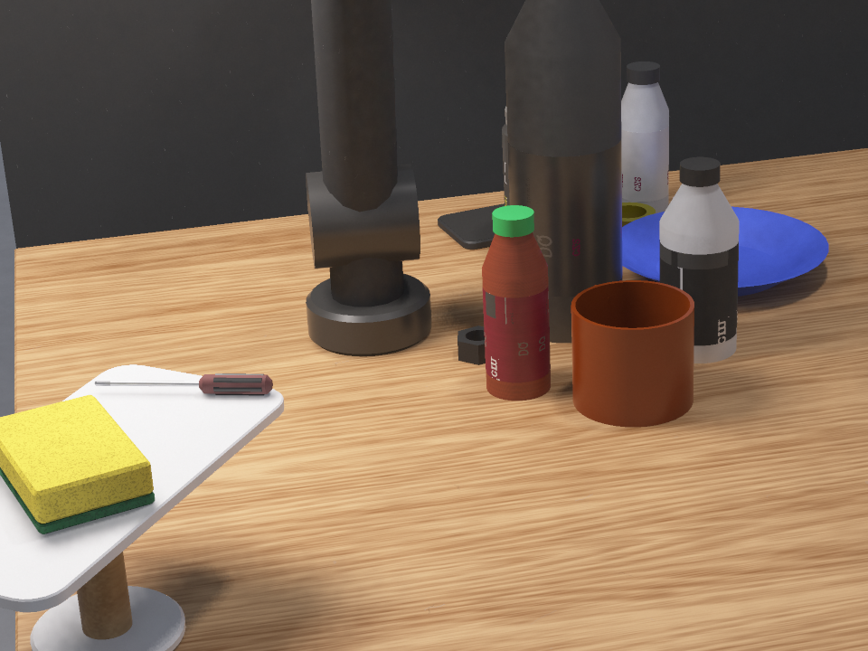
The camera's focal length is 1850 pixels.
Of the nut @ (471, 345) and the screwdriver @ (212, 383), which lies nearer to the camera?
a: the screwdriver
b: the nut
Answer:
a
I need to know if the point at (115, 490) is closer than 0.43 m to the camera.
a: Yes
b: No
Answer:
b
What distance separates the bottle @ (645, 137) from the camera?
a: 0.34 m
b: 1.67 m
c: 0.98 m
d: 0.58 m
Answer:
b
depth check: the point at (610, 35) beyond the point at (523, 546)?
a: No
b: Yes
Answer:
b
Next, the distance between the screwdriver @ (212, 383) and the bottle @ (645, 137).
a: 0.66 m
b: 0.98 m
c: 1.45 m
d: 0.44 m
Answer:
a
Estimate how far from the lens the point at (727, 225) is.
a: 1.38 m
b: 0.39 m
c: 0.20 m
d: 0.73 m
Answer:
a
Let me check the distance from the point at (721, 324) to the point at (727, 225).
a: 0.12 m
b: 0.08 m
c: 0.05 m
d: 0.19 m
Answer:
b
